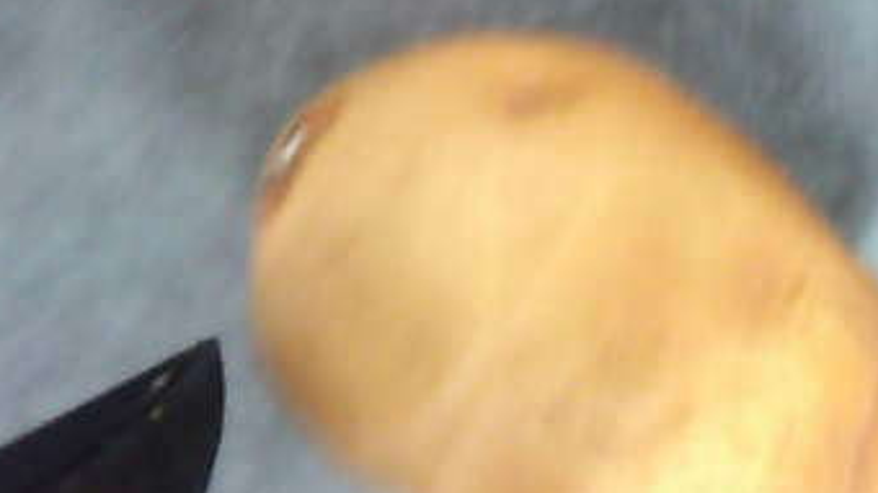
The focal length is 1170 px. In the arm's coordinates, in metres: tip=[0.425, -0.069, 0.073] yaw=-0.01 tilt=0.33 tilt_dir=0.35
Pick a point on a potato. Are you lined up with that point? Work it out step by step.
Potato: pixel (553, 308)
Going straight down, the gripper lands at: (621, 411)
Gap right in the image ≈ -0.007 m
Gap up in the image ≈ 0.012 m
Image right, in the arm's axes = (cos(yaw), sin(yaw)) = (cos(-0.01), sin(-0.01)) = (1.000, -0.010)
Image up, in the arm's axes = (-sin(yaw), cos(yaw)) = (0.010, 1.000)
Move = gap right × image right + gap up × image up = -0.007 × (1.000, -0.010) + 0.012 × (0.010, 1.000) = (-0.007, 0.012) m
Goal = tip + move = (0.425, -0.069) + (-0.007, 0.012) = (0.418, -0.057) m
Distance to move = √((-0.007)² + 0.012²) = 0.014 m
Lined up (within 0.02 m)? 0.014 < 0.02, so yes
